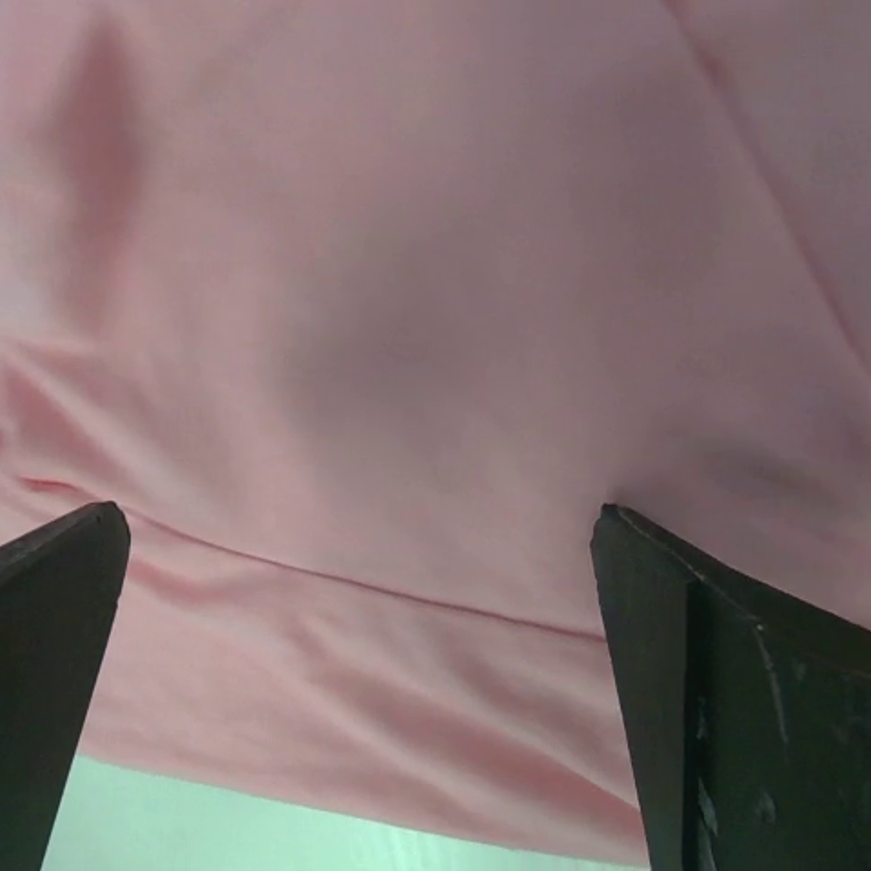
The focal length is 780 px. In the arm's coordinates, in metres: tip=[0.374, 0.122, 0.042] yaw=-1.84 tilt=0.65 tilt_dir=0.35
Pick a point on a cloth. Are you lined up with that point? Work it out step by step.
Cloth: pixel (363, 280)
Going straight down, the gripper lands at: (400, 476)
Error right in the picture ≈ -0.008 m
Error up in the picture ≈ 0.043 m
Picture right, in the arm's axes = (cos(yaw), sin(yaw)) = (cos(-1.84), sin(-1.84)) = (-0.266, -0.964)
Picture up, in the arm's axes = (-sin(yaw), cos(yaw)) = (0.964, -0.266)
Move = error right · picture right + error up · picture up = -0.008 · (-0.266, -0.964) + 0.043 · (0.964, -0.266) = (0.044, -0.004) m
New position = tip + move = (0.374, 0.122) + (0.044, -0.004) = (0.418, 0.118) m
Distance to move = √(0.044² + (-0.004)²) = 0.044 m
Lined up (within 0.02 m)? 0.044 ≥ 0.02, so no
